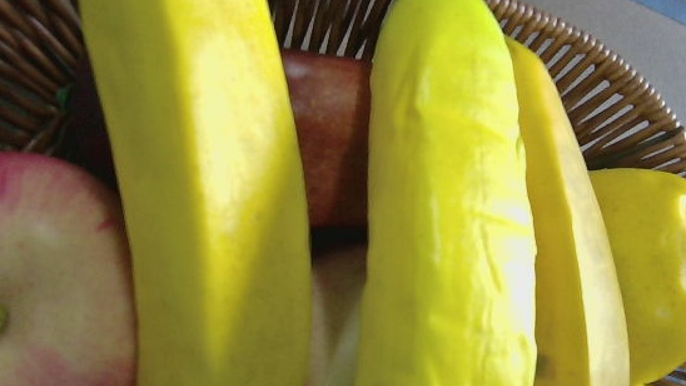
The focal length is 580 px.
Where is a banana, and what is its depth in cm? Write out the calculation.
Location: (447, 332)
Edges: (368, 244), (534, 263)
Apparent size = sqrt((534 - 368)^2 + (263 - 244)^2) = 167 px
True size: about 3.4 cm
Distance = focal length * true size / apparent size = 580 * 3.4 / 167 = 11.8 cm
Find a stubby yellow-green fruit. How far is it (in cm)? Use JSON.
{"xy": [672, 239], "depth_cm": 16.9}
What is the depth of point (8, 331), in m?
0.123
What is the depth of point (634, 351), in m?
0.177
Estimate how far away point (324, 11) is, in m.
0.187
